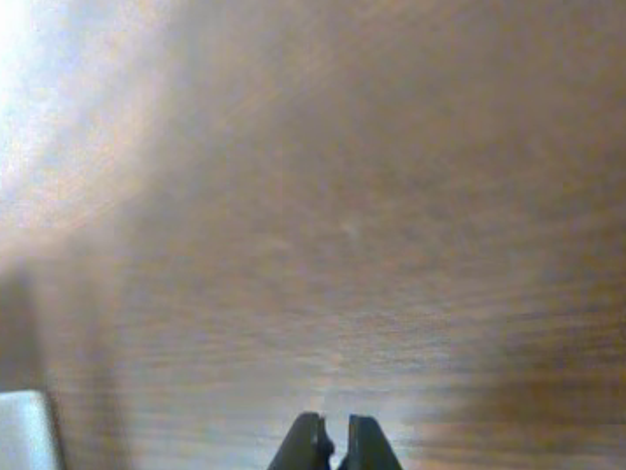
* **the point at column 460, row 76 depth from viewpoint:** 10.8 cm
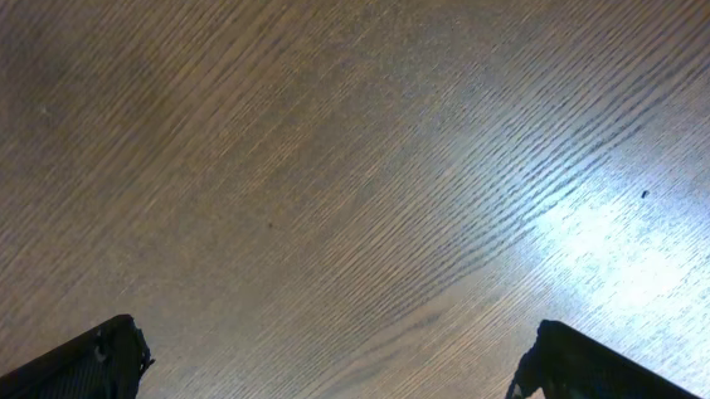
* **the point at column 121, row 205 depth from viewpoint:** 21.1 cm
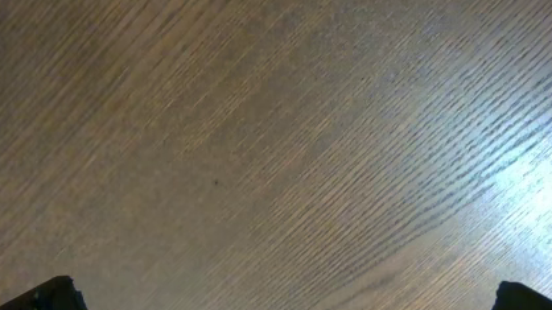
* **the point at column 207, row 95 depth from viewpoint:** 21.3 cm
